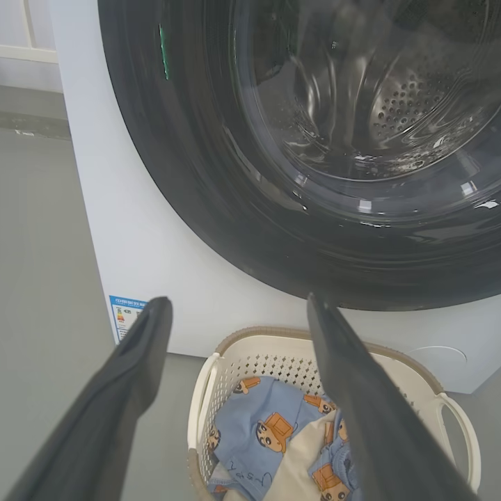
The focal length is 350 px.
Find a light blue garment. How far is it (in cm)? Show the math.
Location: (264, 415)
Endpoints: (221, 408), (283, 455)
Size in the image = sqrt((283 - 221)^2 + (455 - 408)^2) = 78 px
Real size: about 9.3 cm
Distance = focal length * real size / size in the image = 350 * 9.3 / 78 = 41.7 cm
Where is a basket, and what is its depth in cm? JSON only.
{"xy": [264, 350], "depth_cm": 46.9}
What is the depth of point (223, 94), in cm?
30.0
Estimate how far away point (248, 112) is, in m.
0.32
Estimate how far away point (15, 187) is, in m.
0.90
